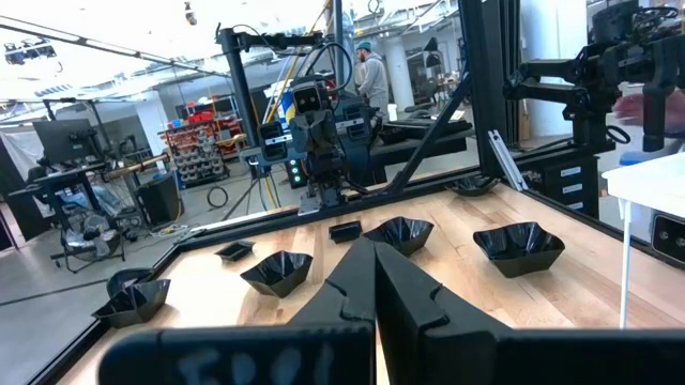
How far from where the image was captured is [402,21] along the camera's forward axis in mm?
4028

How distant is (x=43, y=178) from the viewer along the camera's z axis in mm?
3546

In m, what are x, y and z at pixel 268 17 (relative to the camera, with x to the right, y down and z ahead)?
(-0.948, -2.181, 4.219)

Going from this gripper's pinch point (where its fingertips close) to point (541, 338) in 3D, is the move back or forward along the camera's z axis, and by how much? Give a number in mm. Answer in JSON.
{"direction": "back", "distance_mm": 74}

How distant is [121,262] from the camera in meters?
3.04

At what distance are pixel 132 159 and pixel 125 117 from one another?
0.58m

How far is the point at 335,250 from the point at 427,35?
4092mm

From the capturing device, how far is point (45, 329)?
2.27 m

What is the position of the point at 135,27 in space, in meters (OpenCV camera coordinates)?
(-2.473, -1.984, 4.036)

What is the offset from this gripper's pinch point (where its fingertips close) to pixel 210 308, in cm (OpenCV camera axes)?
(-20.6, 14.5, 39.1)

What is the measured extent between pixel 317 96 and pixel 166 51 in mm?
4547

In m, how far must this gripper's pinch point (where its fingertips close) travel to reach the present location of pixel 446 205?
0.59

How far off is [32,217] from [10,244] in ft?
1.25

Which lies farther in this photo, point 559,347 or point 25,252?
point 25,252

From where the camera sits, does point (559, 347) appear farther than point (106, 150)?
No

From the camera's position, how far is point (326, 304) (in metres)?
0.07

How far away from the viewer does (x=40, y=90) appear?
408.8 centimetres

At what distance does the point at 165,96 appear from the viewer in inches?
175.10

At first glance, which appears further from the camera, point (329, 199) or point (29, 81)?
point (29, 81)

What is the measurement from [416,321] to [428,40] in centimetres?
449.1

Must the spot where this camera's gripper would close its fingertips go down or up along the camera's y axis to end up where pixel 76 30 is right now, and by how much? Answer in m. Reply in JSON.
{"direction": "up", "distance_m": 1.856}

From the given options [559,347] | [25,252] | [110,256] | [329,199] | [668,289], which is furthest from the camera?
[25,252]

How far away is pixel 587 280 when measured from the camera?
1.313 feet

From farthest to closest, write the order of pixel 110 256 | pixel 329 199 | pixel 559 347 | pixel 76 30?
1. pixel 76 30
2. pixel 110 256
3. pixel 329 199
4. pixel 559 347

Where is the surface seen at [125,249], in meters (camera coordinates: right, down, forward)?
(-2.141, 0.527, 3.349)

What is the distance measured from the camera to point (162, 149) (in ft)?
14.91

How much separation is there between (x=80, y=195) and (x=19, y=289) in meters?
1.06
